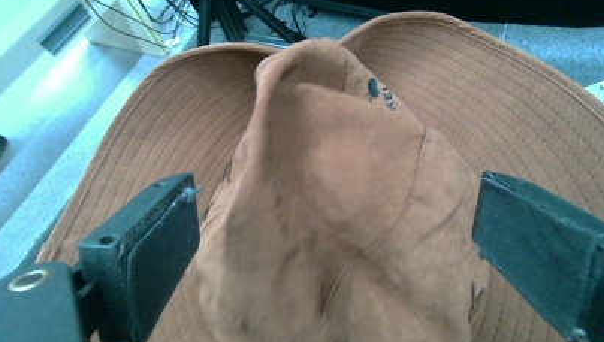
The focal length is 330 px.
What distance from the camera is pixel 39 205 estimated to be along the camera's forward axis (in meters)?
1.28

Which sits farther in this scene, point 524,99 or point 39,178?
point 39,178

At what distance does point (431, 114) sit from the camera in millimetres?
253

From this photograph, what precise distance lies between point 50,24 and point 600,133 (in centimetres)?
145.5

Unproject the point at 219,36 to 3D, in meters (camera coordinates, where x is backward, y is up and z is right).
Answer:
(-1.481, 0.618, -0.381)

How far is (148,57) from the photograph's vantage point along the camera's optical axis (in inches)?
60.96

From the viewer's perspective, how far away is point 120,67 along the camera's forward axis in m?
1.55

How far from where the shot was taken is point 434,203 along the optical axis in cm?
15.0

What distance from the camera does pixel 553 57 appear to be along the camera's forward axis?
1167 millimetres

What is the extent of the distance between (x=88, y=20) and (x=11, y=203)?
801mm

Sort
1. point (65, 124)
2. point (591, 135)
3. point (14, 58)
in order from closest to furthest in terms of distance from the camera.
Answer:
point (591, 135) → point (14, 58) → point (65, 124)

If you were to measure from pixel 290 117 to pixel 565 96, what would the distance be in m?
0.19

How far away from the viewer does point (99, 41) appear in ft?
5.27

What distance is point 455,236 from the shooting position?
150mm

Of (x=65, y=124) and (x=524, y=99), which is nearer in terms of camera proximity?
(x=524, y=99)

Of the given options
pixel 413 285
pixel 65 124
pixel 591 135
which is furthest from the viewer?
pixel 65 124

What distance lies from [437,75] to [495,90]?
1.67 inches

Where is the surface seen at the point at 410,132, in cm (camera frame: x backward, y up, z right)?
(-15.6, 1.9, 5.2)

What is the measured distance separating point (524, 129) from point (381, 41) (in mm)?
118

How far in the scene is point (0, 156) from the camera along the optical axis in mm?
1422

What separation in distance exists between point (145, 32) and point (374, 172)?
1590 millimetres

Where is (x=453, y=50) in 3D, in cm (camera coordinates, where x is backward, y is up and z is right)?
(-24.5, 9.2, 11.5)

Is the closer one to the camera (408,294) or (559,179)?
(408,294)
